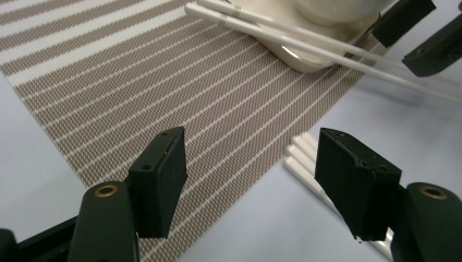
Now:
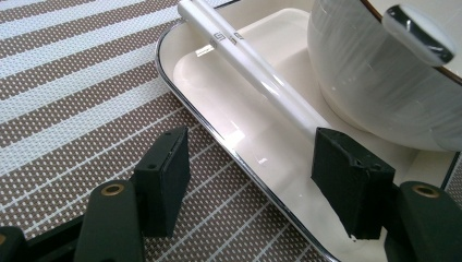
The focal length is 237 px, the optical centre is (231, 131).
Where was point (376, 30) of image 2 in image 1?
out of view
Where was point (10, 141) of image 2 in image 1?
[144, 19]
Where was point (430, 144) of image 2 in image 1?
[344, 11]
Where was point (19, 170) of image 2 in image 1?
[151, 30]
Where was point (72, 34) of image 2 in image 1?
out of view
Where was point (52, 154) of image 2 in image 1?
[163, 25]
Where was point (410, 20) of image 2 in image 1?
out of view
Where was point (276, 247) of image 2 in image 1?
[273, 67]
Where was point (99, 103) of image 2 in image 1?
[179, 7]
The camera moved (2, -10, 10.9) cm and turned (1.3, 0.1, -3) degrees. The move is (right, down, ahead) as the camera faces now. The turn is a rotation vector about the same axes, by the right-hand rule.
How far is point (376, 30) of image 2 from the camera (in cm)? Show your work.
In image 1: out of view, so can't triangulate
Estimated depth: about 7.7 cm
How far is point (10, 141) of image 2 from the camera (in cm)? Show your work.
In image 1: (144, 19)
Lens distortion: small
Without the rotation = (144, 19) rotated by (-1.3, -0.1, 3) degrees = (150, 21)
Disparity in x = 150 - 10 = 140 px
Pixels from centre = 150 - 231 = -81 px
Depth = (focal length * move right - pixels from centre * move ahead) / disparity = (237 * 2 - (-81) * 10.9) / 140 = (474 - (-882.9)) / 140 = 1356.9 / 140 = 9.7 cm
